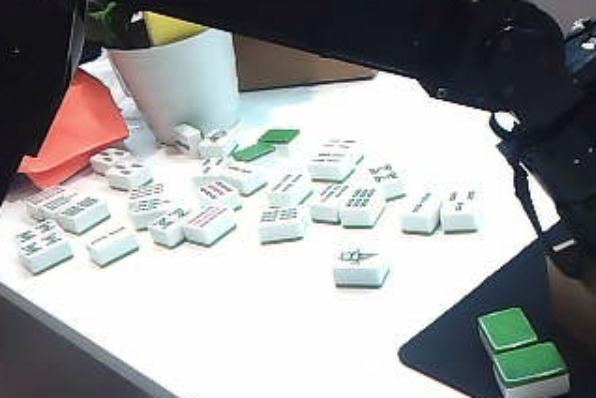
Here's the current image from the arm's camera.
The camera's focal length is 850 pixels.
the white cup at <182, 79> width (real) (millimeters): 130
